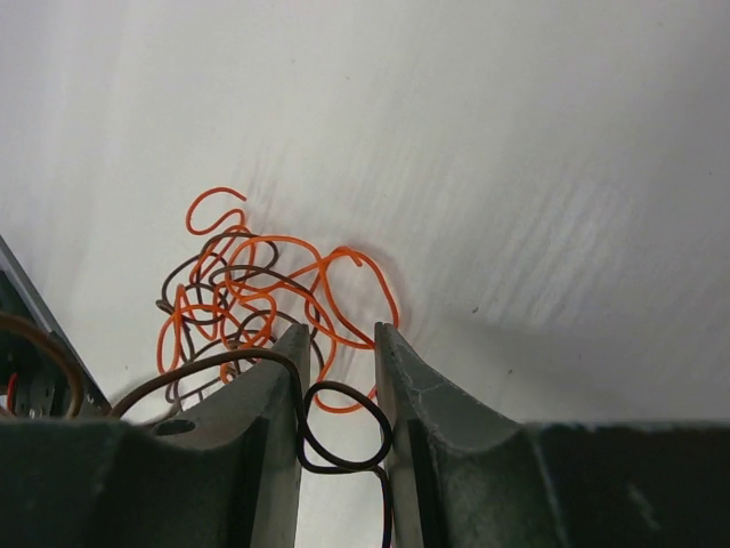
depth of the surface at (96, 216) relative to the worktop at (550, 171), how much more About 7.4 in.
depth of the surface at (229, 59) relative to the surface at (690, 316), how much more About 4.6 in.
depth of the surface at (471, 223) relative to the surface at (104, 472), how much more About 4.7 in.
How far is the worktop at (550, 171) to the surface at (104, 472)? About 5.2 in.
